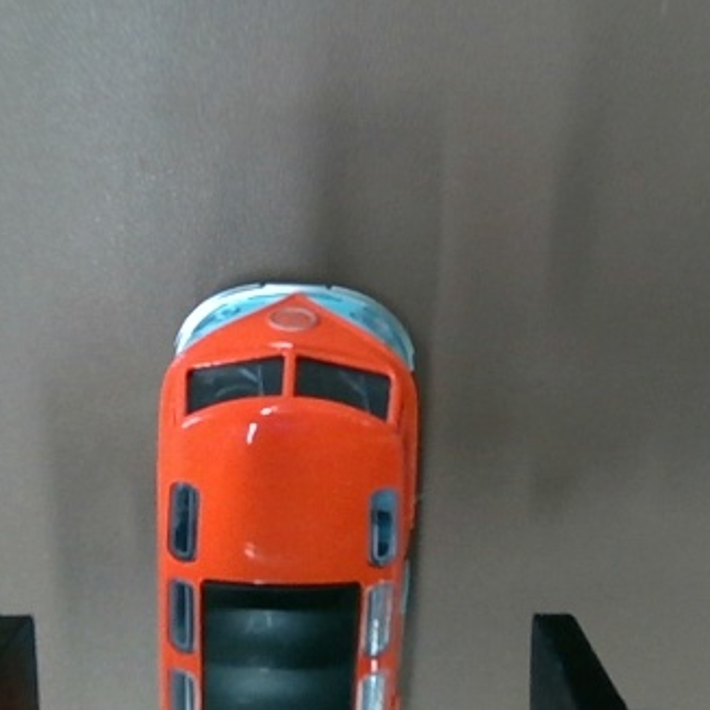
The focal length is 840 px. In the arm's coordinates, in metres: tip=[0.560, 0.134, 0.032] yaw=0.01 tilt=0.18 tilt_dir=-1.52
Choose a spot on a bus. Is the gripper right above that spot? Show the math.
Bus: pixel (283, 552)
Spot straight below the gripper: (286, 631)
Error right in the picture ≈ 0.001 m
Error up in the picture ≈ 0.025 m
Picture right, in the arm's axes = (cos(yaw), sin(yaw)) = (cos(0.01), sin(0.01)) = (1.000, 0.010)
Picture up, in the arm's axes = (-sin(yaw), cos(yaw)) = (-0.010, 1.000)
Move = error right × picture right + error up × picture up = 0.001 × (1.000, 0.010) + 0.025 × (-0.010, 1.000) = (0.001, 0.025) m
New position = tip + move = (0.560, 0.134) + (0.001, 0.025) = (0.561, 0.159) m
Length of the move = √(0.001² + 0.025²) = 0.025 m
Lined up (within 0.02 m)? 0.025 ≥ 0.02, so no
